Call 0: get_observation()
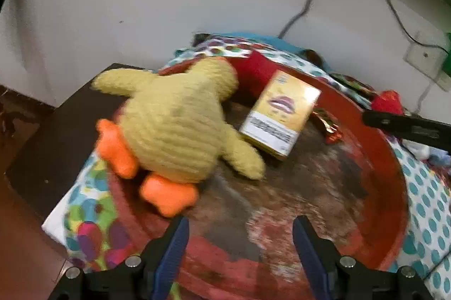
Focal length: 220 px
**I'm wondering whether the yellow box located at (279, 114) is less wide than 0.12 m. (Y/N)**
Y

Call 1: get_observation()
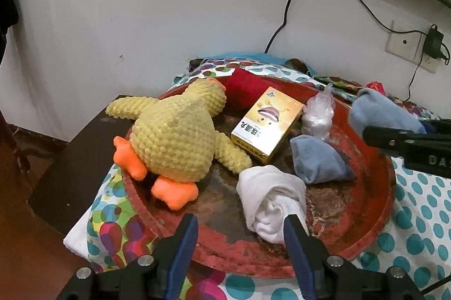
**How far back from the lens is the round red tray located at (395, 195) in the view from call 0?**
I'd estimate 0.201 m.

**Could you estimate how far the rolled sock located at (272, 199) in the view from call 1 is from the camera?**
It's roughly 0.173 m from the lens.

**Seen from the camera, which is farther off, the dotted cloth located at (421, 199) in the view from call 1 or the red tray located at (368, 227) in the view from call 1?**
I'd go with the dotted cloth.

